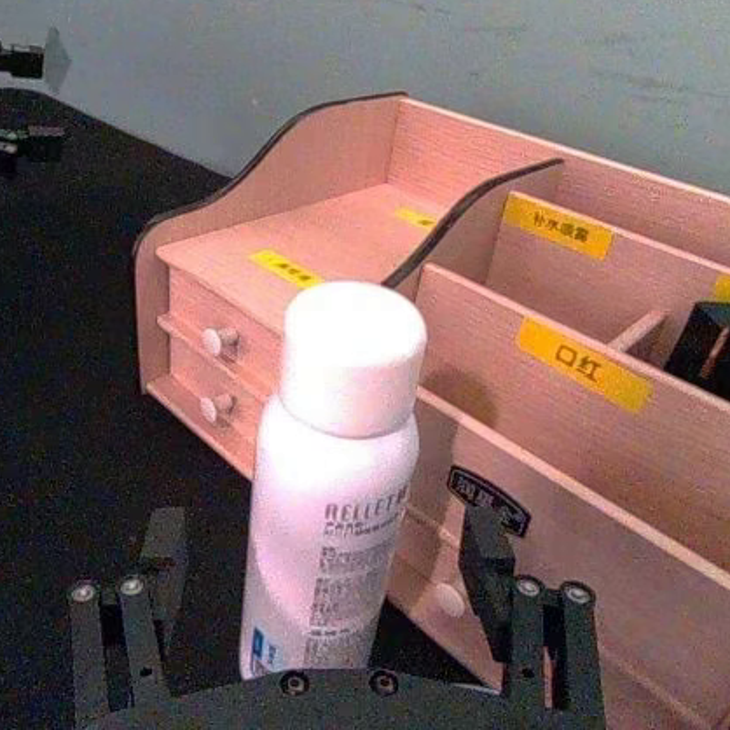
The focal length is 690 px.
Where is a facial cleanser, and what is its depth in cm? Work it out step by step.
Location: (329, 495)
Opposite edges: (253, 474), (409, 491)
Size in pixels = sqrt((409 - 253)**2 + (491 - 474)**2) = 157 px
Physical size ~ 4.1 cm
Depth = focal length * physical size / size in pixels = 690 * 4.1 / 157 = 18.0 cm
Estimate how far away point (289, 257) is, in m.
0.329
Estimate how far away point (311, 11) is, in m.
0.526
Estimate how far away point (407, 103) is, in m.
0.402
